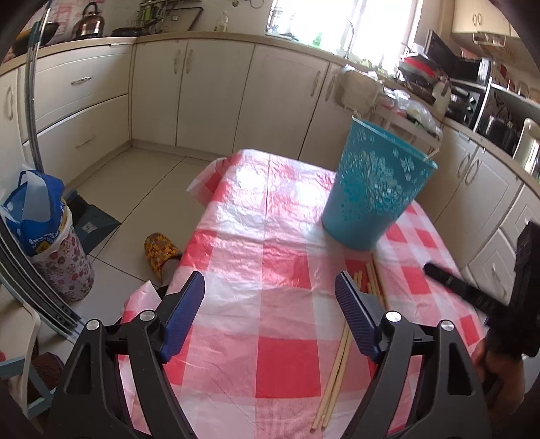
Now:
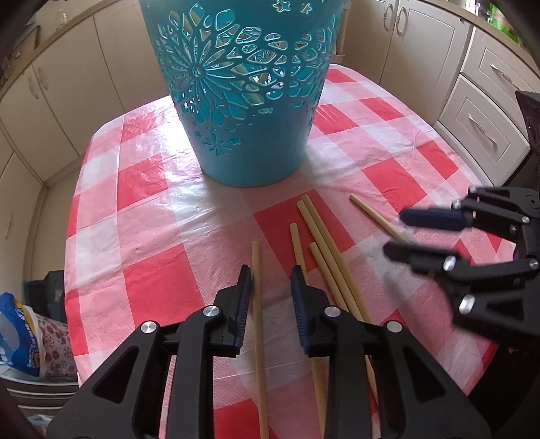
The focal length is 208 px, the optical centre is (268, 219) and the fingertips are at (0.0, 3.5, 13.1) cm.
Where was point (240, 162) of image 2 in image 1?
[351, 230]
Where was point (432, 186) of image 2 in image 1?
[435, 290]
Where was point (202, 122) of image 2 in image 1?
[350, 201]
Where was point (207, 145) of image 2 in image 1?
[343, 213]
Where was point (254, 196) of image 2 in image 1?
[346, 250]
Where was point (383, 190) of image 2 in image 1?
[408, 280]
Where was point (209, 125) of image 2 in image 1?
[353, 205]
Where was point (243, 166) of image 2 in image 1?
[351, 232]
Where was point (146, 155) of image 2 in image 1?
[288, 194]
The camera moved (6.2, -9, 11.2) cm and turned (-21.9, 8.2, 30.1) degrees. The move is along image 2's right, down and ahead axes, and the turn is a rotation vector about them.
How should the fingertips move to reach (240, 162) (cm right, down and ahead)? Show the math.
Same point in image 1: (351, 230)
Lens distortion: too large to triangulate
Estimated depth ≈ 14.1 cm
Right of the camera = (x - centre x) * depth / focal length = (240 - 268) * 14.1 / 208 = -1.9 cm
Down from the camera = (y - centre y) * depth / focal length = (162 - 219) * 14.1 / 208 = -3.9 cm
Offset = (right, down, depth) - fingertips = (-1.9, -3.9, 14.1) - (0.0, 3.5, 13.1) = (-1.9, -7.4, 1.0) cm
If I closed now, would that point be between the fingertips? no
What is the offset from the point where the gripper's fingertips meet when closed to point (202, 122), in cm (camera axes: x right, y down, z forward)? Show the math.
Same point in image 1: (350, 201)
Lens distortion: too large to triangulate
Estimated depth ≈ 11.3 cm
Right of the camera ≈ -4.1 cm
Down from the camera ≈ -5.9 cm
Offset = (right, down, depth) - fingertips = (-4.1, -5.9, 11.3) - (0.0, 3.5, 13.1) = (-4.1, -9.4, -1.8) cm
If I closed now, would that point be between the fingertips? no
